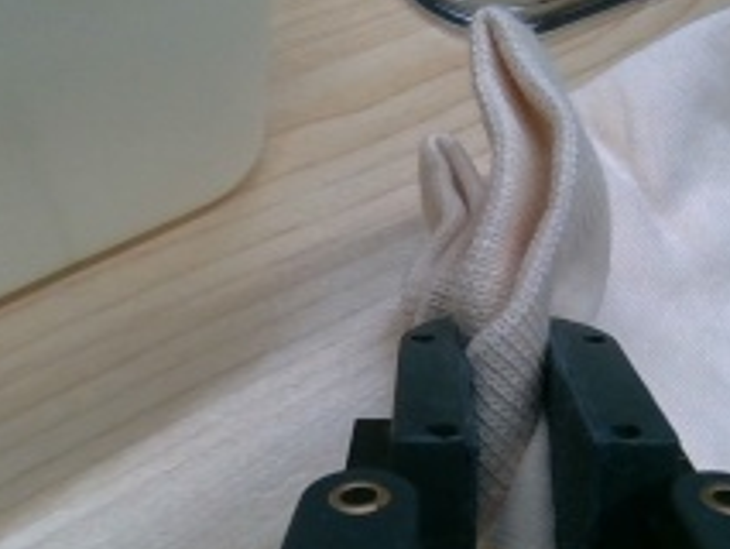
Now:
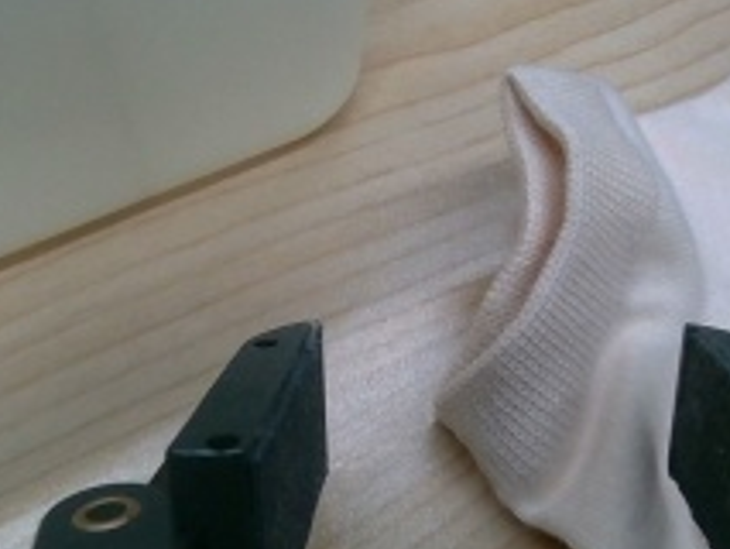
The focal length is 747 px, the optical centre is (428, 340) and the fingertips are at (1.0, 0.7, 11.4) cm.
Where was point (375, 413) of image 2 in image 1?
[286, 447]
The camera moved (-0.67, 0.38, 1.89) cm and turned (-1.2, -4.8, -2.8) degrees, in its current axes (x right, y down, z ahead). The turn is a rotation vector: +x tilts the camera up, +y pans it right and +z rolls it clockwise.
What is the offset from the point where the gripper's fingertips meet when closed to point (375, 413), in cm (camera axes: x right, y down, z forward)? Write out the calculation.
Match in image 1: (286, 447)
Lens distortion: small
Without the rotation = (286, 447) rotated by (1.2, 4.8, 2.8) degrees = (346, 424)
Parallax in x = 346 - 375 = -29 px
Pixels from centre = 346 - 428 = -82 px
Depth = (focal length * move right - pixels from centre * move ahead) / parallax = (747 * (-0.67) - (-82) * 1.89) / (-29) = (-500.49 - (-154.98)) / (-29) = -345.51 / (-29) = 11.9 cm
Right of the camera = (x - centre x) * depth / focal length = (375 - 428) * 11.9 / 747 = -0.8 cm
Down from the camera = (y - centre y) * depth / focal length = (413 - 340) * 11.9 / 747 = 1.2 cm
From the fingertips = (right, down, depth) - fingertips = (-0.8, 1.2, 11.9) - (1.0, 0.7, 11.4) = (-1.8, 0.5, 0.5) cm
Between the fingers? yes
